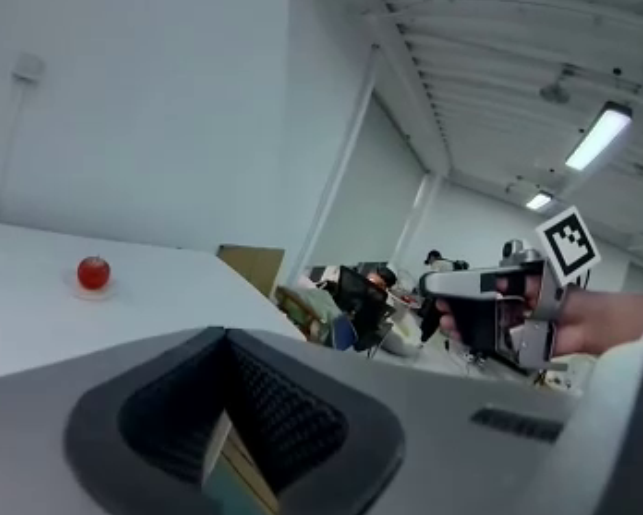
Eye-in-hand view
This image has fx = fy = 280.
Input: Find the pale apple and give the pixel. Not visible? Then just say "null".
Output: null
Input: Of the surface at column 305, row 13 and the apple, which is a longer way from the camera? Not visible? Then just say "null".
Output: That's the surface at column 305, row 13.
